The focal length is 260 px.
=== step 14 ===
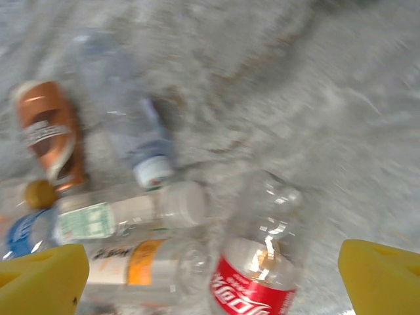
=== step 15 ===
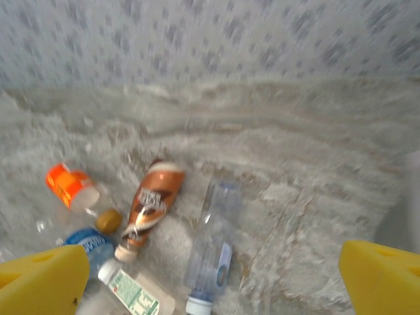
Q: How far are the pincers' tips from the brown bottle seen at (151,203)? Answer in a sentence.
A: It's 305 mm.
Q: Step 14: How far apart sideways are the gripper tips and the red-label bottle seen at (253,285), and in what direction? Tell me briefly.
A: For the red-label bottle seen at (253,285): 27 mm right.
